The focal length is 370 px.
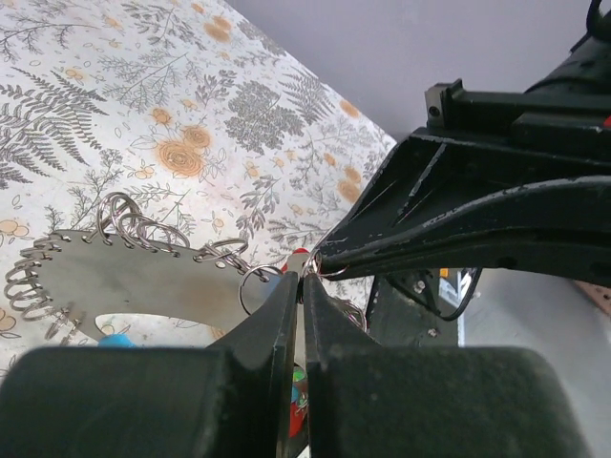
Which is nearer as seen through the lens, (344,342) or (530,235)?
(344,342)

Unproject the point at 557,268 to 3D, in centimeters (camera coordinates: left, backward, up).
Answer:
(-10.1, -14.8, -1.4)

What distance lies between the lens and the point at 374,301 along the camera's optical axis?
38.6 cm

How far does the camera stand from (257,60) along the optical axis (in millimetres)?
550

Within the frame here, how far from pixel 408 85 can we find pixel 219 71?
352 millimetres

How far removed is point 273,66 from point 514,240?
0.51 meters

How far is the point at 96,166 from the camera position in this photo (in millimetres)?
296

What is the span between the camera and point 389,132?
0.72 meters

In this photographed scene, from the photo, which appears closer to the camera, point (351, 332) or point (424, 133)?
point (351, 332)

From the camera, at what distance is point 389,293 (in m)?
0.41

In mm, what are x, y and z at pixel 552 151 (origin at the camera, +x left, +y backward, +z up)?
(-92, -139, 31)

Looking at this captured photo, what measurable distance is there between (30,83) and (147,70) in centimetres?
12.2

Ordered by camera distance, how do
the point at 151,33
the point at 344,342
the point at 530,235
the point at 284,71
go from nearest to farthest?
the point at 344,342
the point at 530,235
the point at 151,33
the point at 284,71

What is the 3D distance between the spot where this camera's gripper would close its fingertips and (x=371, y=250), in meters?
0.03

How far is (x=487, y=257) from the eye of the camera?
6.08 inches

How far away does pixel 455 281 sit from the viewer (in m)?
0.50

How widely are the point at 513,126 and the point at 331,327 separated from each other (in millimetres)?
114

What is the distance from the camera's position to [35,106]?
0.30 m

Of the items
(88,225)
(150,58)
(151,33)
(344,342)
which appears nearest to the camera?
(344,342)

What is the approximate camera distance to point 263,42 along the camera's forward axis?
597mm

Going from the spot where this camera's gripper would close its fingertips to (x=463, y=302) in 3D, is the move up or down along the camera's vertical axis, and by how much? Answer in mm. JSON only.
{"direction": "down", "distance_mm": 67}

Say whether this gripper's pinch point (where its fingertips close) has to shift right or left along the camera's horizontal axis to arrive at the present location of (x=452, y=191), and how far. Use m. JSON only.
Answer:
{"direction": "right", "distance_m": 0.068}

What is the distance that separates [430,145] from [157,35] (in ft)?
1.35

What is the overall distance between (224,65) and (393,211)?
16.38 inches

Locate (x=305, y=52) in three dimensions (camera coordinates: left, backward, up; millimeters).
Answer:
(3, -671, 331)

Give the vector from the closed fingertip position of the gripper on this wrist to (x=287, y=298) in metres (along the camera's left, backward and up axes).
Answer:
(0.002, 0.036, -0.001)
